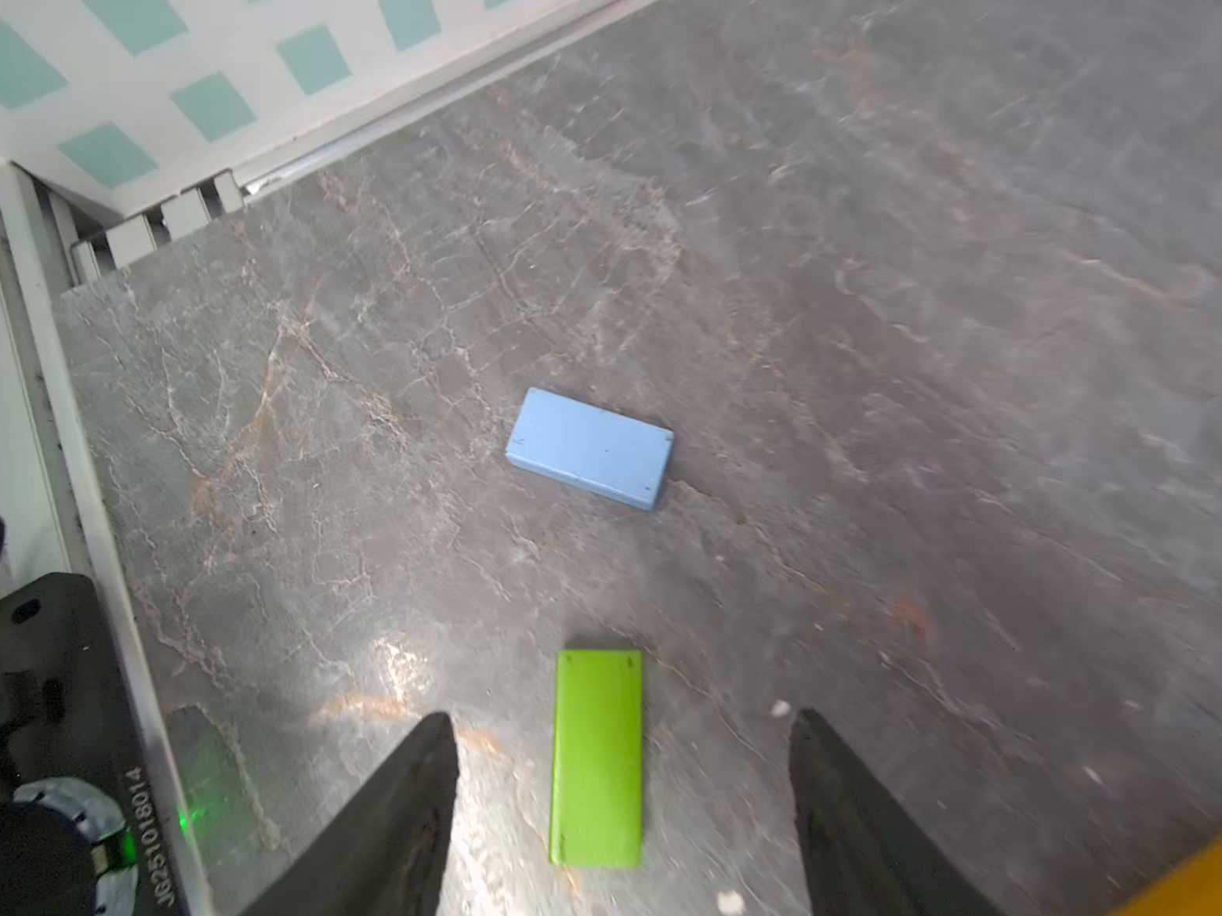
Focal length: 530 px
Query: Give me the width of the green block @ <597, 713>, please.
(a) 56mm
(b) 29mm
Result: b
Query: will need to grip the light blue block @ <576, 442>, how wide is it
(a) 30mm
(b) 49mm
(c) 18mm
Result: a
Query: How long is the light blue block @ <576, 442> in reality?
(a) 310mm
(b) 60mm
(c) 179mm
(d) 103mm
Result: b
